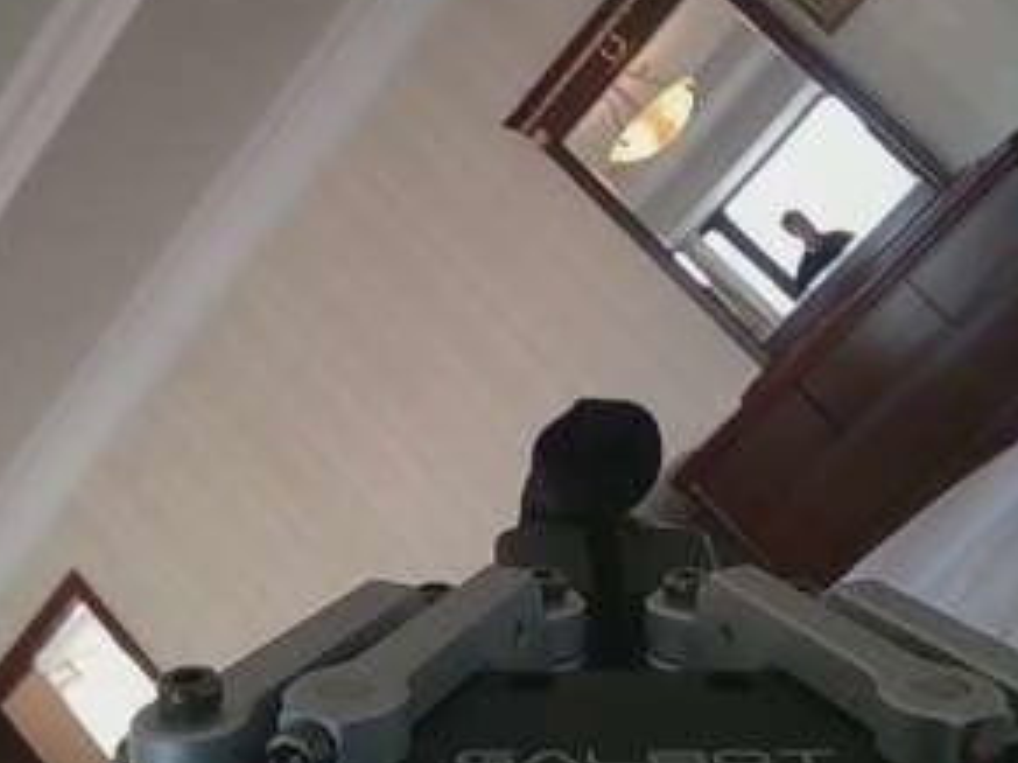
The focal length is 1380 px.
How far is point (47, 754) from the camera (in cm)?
512.3
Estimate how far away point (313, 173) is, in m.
4.196
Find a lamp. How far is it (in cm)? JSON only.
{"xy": [666, 113], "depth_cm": 369.2}
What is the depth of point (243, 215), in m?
4.283
